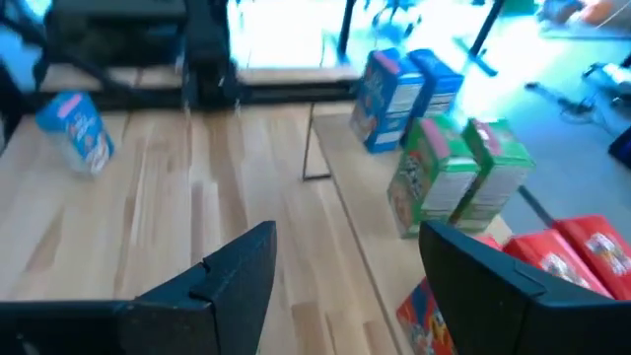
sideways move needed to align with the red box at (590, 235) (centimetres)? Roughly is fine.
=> Just about 19 cm to the right.
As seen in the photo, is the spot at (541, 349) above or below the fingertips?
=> The spot at (541, 349) appears below the fingertips in the photo.
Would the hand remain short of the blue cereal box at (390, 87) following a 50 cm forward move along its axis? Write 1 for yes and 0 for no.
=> 0
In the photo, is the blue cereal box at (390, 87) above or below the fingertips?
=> The blue cereal box at (390, 87) appears above the fingertips in the photo.
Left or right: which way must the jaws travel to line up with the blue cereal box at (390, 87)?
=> The answer is right.
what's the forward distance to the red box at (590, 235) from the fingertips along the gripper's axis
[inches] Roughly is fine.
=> Looks like 5 in.
